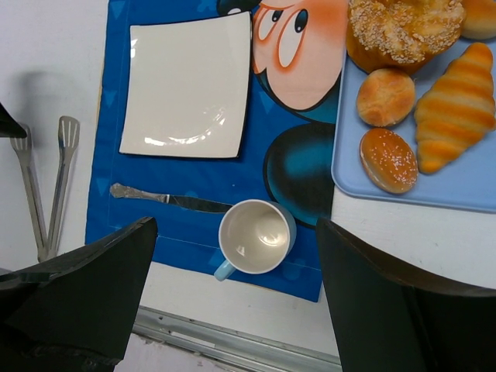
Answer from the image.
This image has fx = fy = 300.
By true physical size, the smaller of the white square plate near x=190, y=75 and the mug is the mug.
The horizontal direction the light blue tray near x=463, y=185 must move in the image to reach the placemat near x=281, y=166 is left.
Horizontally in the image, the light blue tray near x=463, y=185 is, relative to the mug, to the right.
